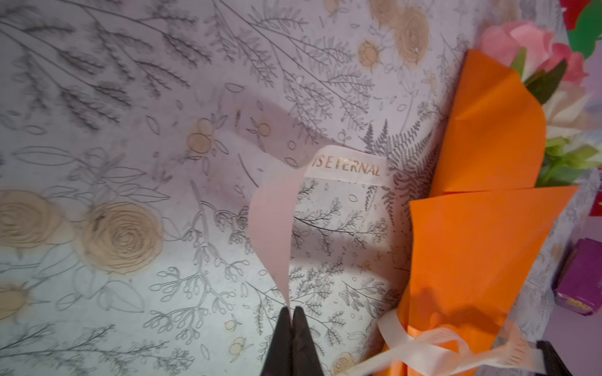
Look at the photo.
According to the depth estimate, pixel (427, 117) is 0.21 m from the camera.
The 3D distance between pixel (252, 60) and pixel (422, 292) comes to 0.24 m.
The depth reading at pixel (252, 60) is 0.13 m.
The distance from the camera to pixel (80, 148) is 0.10 m.
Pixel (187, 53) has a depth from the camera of 0.12 m.
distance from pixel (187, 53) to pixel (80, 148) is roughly 0.07 m
